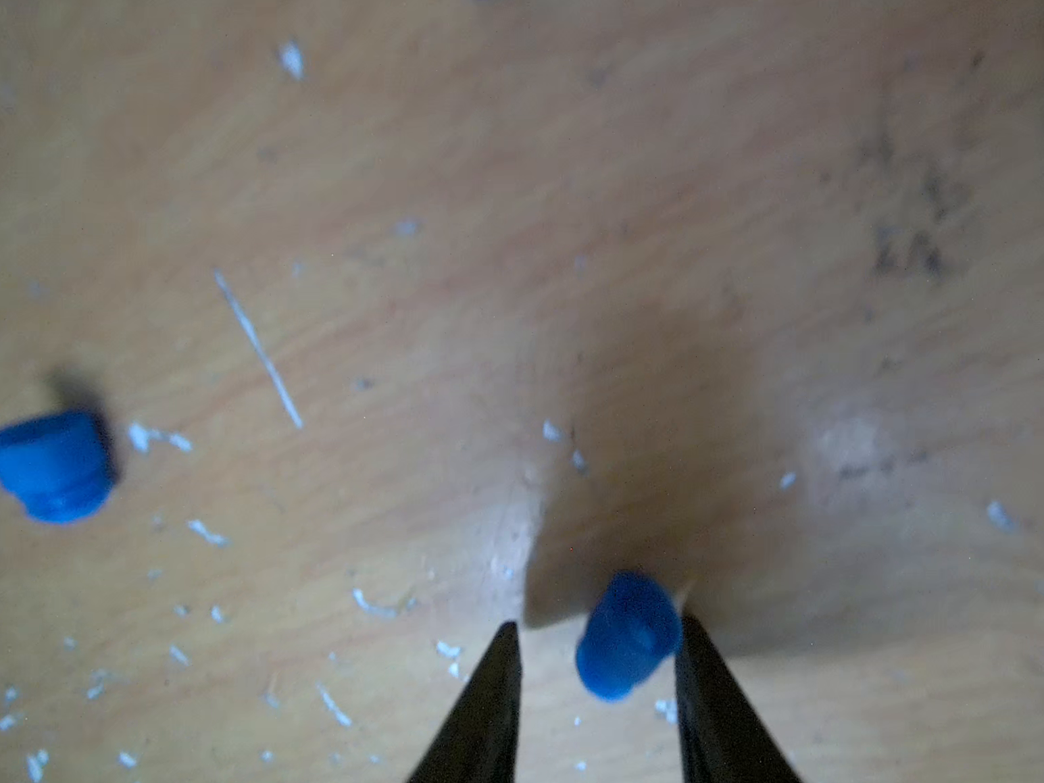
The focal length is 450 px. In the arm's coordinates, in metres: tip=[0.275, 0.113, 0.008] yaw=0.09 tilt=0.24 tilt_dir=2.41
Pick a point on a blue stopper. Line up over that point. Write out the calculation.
Blue stopper: pixel (625, 635)
Going straight down, the gripper lands at: (590, 645)
Offset right in the picture ≈ 0.008 m
Offset up in the picture ≈ 0.016 m
Picture right, in the arm's axes = (cos(yaw), sin(yaw)) = (cos(0.09), sin(0.09)) = (0.996, 0.090)
Picture up, in the arm's axes = (-sin(yaw), cos(yaw)) = (-0.090, 0.996)
Move = offset right * picture right + offset up * picture up = 0.008 * (0.996, 0.090) + 0.016 * (-0.090, 0.996) = (0.007, 0.017) m
Goal = tip + move = (0.275, 0.113) + (0.007, 0.017) = (0.282, 0.130) m
Length of the move = sqrt(0.007^2 + 0.017^2) = 0.018 m
Already lined up (within 0.02 m)? 0.018 < 0.02, so yes
